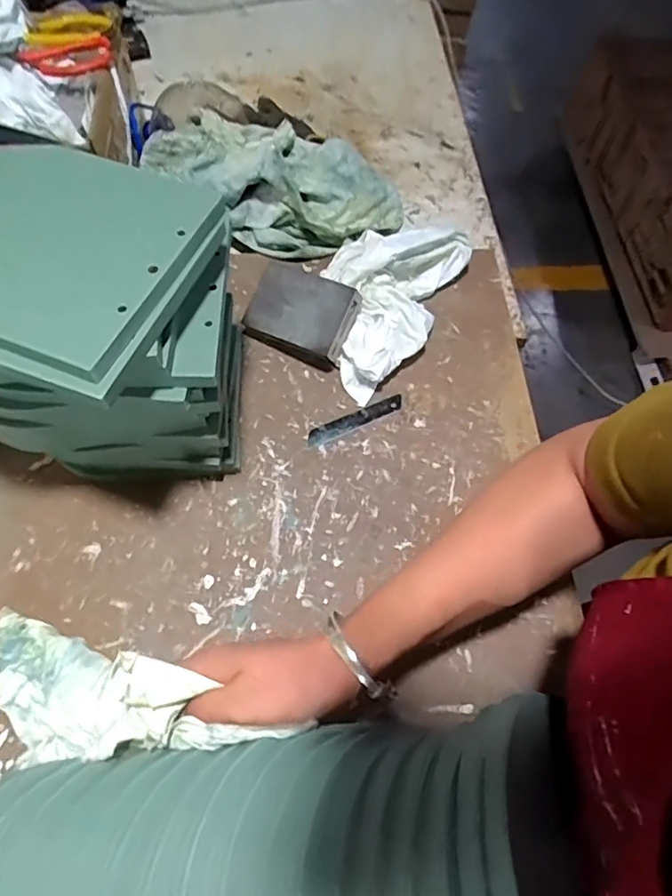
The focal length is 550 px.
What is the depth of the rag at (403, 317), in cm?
54.9
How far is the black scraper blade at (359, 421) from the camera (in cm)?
50.9
